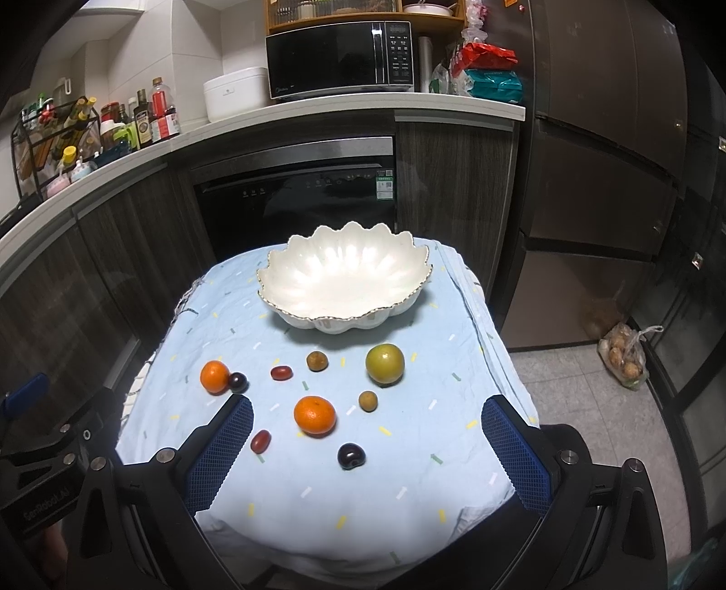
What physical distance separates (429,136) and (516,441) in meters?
0.70

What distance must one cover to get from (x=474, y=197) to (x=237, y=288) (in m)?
0.63

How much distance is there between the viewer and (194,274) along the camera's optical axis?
781 millimetres

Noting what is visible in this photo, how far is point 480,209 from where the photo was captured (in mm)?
717

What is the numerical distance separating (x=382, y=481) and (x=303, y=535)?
3.88 inches

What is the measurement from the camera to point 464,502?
8.03 inches

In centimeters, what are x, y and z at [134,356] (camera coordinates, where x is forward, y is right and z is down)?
(49.7, -54.8, 13.6)

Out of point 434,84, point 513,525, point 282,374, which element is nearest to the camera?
point 513,525

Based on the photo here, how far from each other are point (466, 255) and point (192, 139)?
0.86 metres

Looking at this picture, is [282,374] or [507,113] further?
[507,113]

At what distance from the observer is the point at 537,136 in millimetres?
501

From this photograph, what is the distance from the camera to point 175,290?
2.227 feet

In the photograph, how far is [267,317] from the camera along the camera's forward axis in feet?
1.48

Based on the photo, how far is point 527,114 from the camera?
1.654 feet

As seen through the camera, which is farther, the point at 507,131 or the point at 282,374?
the point at 507,131

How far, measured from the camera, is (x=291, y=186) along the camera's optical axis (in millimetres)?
698

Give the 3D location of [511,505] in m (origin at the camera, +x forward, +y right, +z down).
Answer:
(0.189, 0.146, 0.204)

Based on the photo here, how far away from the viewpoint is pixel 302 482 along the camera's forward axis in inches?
9.34

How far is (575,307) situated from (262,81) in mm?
1315

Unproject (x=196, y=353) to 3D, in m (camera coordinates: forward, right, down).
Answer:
(0.390, -0.269, 0.091)

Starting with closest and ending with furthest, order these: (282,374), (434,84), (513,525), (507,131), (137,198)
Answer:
(513,525), (282,374), (137,198), (507,131), (434,84)

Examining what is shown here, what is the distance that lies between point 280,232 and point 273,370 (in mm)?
535

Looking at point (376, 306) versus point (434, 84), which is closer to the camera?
point (376, 306)
